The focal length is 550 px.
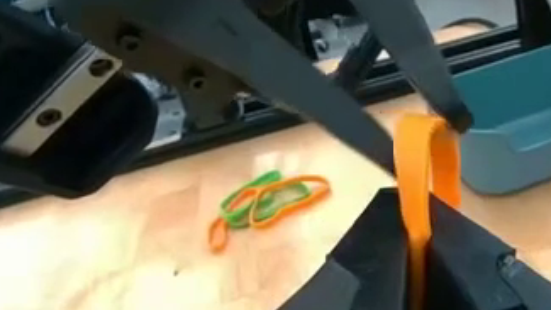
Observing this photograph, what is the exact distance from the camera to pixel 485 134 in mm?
344

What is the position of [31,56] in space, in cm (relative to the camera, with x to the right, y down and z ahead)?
(-6.2, -2.5, 15.0)

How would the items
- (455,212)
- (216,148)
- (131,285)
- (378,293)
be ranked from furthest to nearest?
(216,148)
(131,285)
(455,212)
(378,293)

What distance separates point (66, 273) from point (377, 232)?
0.42 m

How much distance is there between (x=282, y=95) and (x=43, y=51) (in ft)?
0.25

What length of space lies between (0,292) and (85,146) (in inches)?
13.05

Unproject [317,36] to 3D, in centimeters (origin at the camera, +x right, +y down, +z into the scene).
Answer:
(7.0, -19.2, 88.1)

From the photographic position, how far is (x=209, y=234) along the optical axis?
43.8cm

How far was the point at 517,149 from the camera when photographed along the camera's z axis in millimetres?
347

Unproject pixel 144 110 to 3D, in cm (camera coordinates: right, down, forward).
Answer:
(-3.9, -1.4, 17.7)

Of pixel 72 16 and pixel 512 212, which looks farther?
pixel 512 212

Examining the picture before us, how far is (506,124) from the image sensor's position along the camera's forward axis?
44.3 centimetres

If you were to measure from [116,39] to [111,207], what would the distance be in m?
0.42

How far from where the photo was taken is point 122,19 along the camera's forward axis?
12.5 centimetres

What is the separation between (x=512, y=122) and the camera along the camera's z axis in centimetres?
44.3

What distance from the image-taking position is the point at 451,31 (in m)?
0.69

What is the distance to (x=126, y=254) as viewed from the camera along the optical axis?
0.45m

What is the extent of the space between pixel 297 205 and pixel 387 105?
174 mm

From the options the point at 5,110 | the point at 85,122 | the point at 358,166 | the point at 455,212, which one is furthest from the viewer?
the point at 358,166

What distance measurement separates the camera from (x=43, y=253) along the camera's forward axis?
48.9 centimetres

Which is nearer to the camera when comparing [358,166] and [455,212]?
[455,212]

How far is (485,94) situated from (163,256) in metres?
0.29

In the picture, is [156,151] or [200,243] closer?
[200,243]
